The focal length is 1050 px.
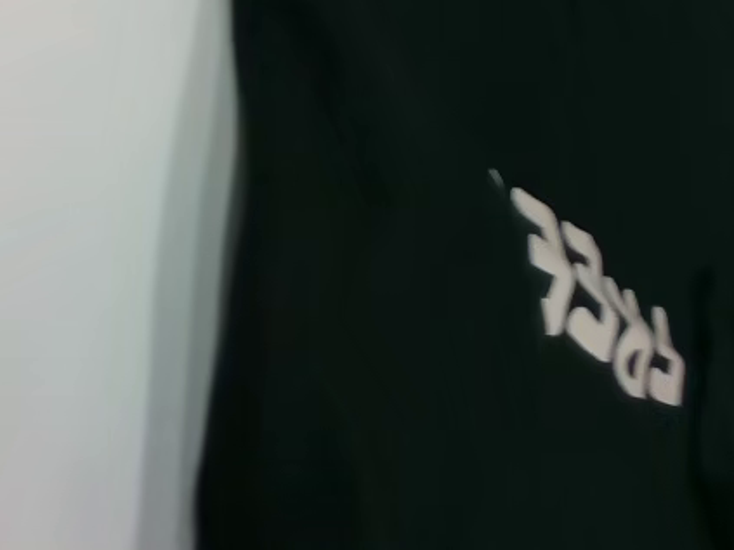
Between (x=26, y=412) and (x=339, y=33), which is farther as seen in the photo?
(x=339, y=33)

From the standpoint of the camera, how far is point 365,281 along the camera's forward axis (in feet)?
0.91

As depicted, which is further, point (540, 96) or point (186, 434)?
point (540, 96)

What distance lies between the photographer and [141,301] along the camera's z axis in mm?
226

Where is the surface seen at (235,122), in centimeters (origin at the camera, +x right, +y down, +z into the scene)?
(-3.3, -3.8, 26.4)

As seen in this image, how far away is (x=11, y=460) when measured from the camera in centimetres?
19.0

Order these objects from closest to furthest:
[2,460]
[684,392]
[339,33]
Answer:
1. [2,460]
2. [339,33]
3. [684,392]

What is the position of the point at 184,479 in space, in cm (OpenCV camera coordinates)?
(-3.9, 4.4, 22.6)

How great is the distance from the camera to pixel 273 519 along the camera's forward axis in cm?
23.2

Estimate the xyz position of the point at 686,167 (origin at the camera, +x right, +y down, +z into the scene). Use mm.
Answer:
(164, -55, 559)

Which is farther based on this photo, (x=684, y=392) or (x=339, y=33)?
(x=684, y=392)

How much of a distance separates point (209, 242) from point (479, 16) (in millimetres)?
186

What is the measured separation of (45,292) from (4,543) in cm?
4.8

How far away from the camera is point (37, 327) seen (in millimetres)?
201

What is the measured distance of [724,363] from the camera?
538mm

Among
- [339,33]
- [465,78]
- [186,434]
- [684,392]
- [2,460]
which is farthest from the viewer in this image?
[684,392]

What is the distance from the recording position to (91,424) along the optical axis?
208 mm

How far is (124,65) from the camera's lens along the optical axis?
235 mm

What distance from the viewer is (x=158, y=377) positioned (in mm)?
225

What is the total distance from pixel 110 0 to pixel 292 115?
55 millimetres

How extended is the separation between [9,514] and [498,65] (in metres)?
0.27

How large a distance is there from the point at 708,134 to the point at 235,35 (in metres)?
0.40

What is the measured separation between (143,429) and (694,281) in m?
0.38
